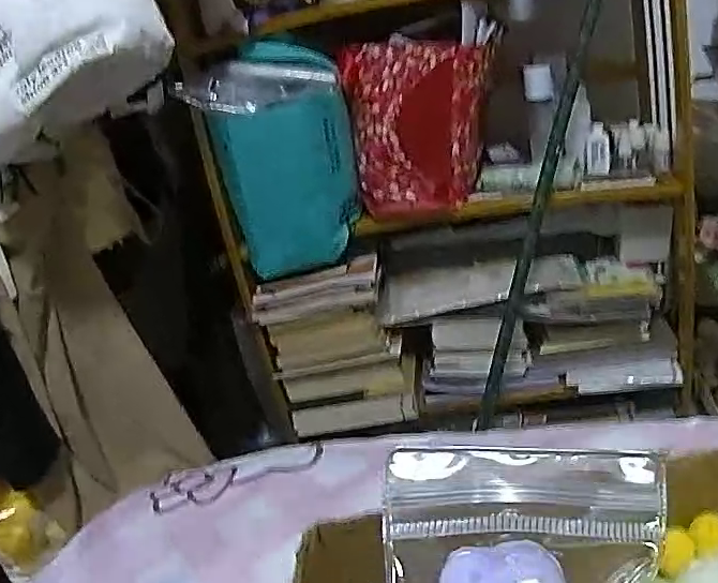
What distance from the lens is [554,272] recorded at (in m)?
1.002

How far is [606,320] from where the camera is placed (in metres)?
0.999

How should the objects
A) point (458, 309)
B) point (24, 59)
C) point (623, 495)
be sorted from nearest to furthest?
point (623, 495), point (24, 59), point (458, 309)

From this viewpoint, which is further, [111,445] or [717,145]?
[111,445]

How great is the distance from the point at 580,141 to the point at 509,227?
0.573 feet

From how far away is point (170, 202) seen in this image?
1095 millimetres

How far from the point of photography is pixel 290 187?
0.901 metres

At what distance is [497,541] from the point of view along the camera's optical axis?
0.122m

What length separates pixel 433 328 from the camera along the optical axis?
3.364 ft

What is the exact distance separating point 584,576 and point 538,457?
27mm

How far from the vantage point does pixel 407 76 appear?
876 mm

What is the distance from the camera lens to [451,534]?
0.124 m

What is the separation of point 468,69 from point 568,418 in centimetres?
59.0

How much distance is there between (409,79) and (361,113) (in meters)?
0.081

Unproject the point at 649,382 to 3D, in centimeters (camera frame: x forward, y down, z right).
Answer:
(98.6, 13.7, 46.6)

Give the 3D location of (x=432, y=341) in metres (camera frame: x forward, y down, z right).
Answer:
(1.033, 0.078, 0.115)

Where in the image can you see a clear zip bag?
(523,528)

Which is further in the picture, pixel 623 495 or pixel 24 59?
pixel 24 59
